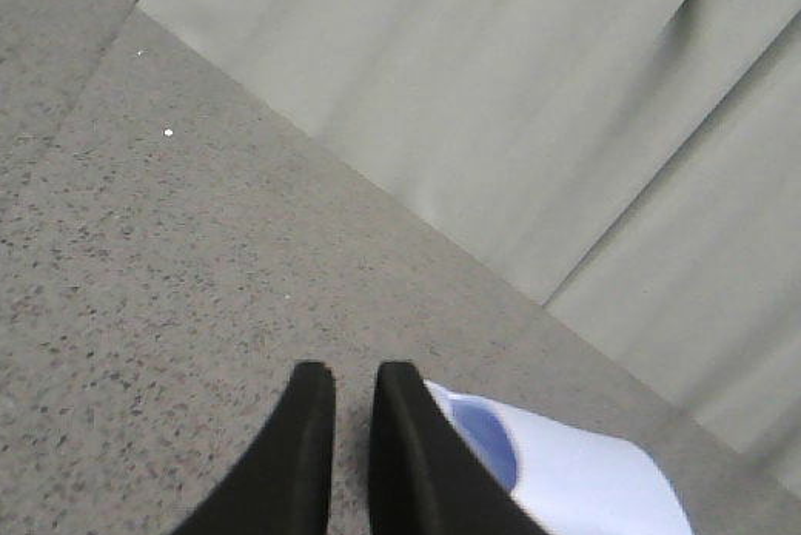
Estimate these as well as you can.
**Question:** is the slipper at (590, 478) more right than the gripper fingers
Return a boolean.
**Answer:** True

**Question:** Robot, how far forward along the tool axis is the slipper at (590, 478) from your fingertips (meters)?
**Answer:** 0.143

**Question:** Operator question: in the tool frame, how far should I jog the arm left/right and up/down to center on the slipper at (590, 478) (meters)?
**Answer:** 0.093 right, 0.134 down

